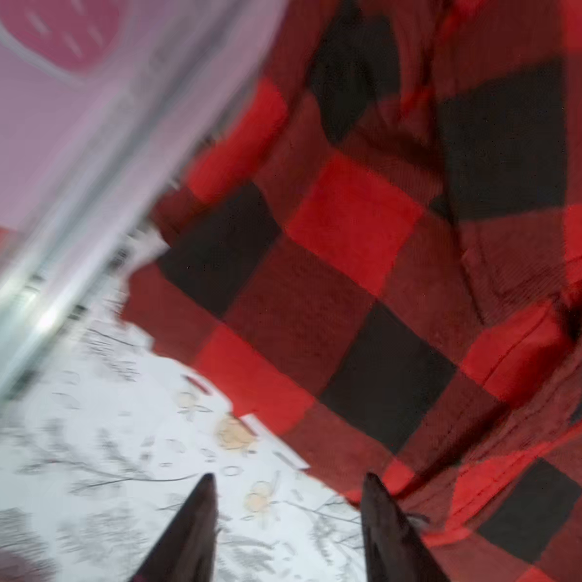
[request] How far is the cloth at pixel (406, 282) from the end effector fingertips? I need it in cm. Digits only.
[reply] 7.3
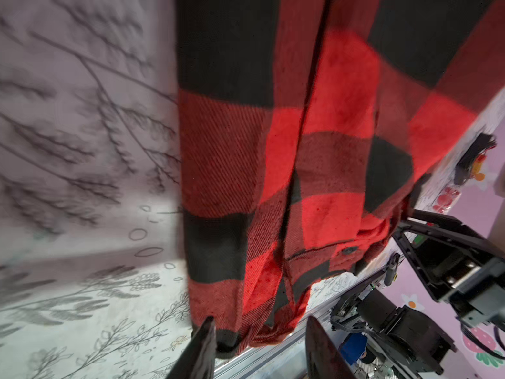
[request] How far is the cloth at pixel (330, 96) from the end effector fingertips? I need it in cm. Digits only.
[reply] 9.2
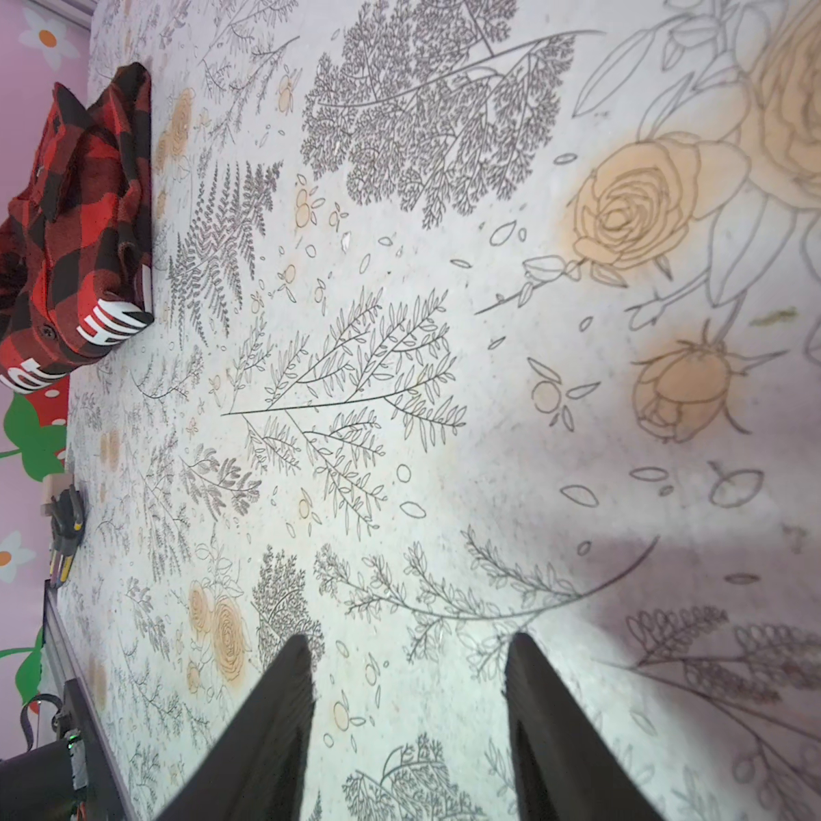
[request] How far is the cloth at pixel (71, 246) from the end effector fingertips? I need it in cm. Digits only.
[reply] 41.2
